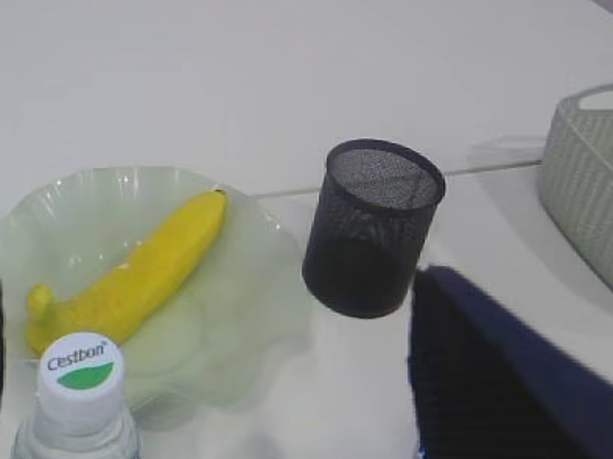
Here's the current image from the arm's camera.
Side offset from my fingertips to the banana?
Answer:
left 4 cm
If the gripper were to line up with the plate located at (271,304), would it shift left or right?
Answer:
right
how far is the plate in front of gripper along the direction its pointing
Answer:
~34 cm
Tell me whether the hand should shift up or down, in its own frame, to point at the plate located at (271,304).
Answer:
down
